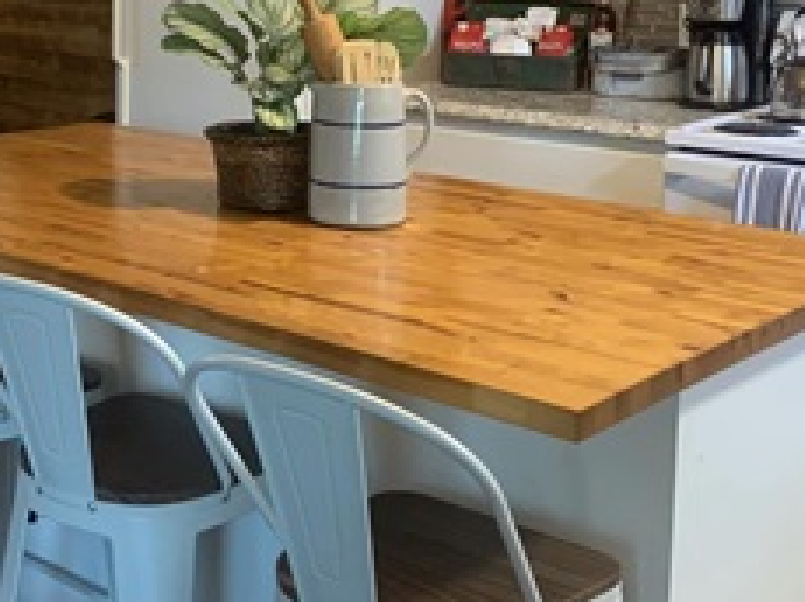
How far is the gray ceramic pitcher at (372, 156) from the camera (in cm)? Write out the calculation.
Edges: (370, 83), (370, 229)
Real size ≈ 21.3 cm
Apparent size = 229 − 83 = 146 px
Focal length ≈ 1690 px
Distance from the camera = focal length × real size / apparent size = 1690 × 21.3 / 146 = 246.6 cm
